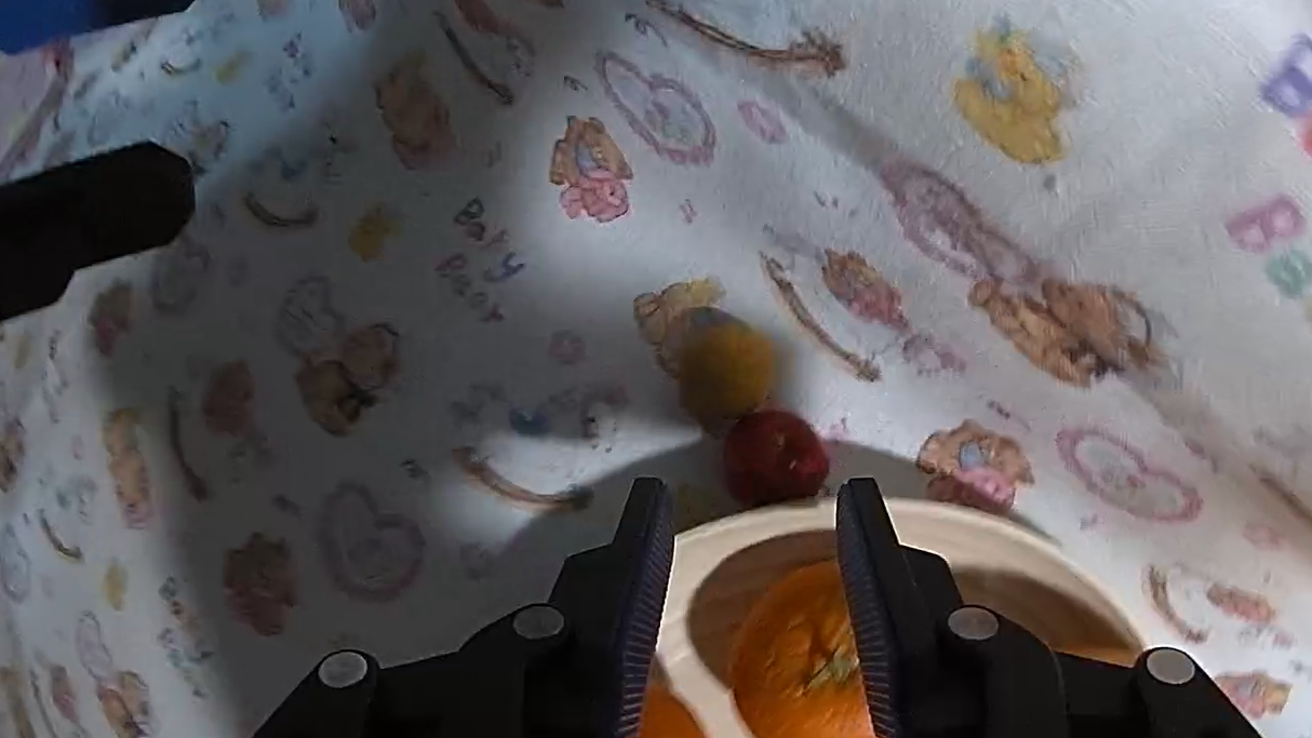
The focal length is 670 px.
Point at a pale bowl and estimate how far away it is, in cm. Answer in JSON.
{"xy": [981, 548], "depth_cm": 14.5}
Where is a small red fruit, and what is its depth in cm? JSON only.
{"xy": [775, 456], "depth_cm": 15.7}
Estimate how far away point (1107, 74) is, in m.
0.060
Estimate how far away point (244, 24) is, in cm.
20.9
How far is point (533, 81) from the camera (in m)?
0.169
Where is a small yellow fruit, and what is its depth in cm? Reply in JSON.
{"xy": [722, 369], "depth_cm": 17.1}
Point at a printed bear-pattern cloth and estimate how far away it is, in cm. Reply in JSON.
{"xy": [972, 29], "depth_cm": 6.7}
